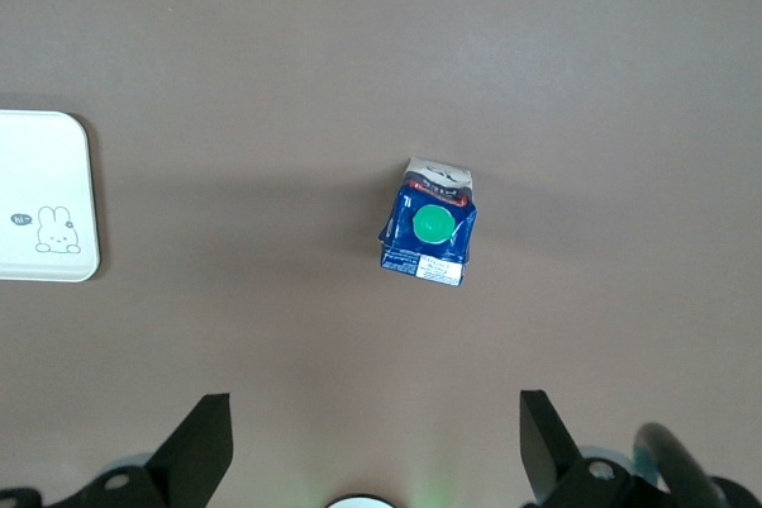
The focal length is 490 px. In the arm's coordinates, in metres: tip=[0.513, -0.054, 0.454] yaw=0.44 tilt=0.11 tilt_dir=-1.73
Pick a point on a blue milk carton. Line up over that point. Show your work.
Blue milk carton: at (425, 234)
Spot straight below the gripper: (410, 229)
Error right in the picture ~ 0.013 m
Error up in the picture ~ -0.004 m
Picture right, in the arm's axes = (cos(yaw), sin(yaw)) = (cos(0.44), sin(0.44)) = (0.905, 0.426)
Picture up, in the arm's axes = (-sin(yaw), cos(yaw)) = (-0.426, 0.905)
Move = error right * picture right + error up * picture up = 0.013 * (0.905, 0.426) + (-0.004) * (-0.426, 0.905) = (0.013, 0.002) m
New position = tip + move = (0.513, -0.054) + (0.013, 0.002) = (0.526, -0.052) m
Distance to move = sqrt(0.013**2 + 0.002**2) = 0.013 m
Lined up before moving (within 0.02 m)? 0.013 < 0.02, so yes
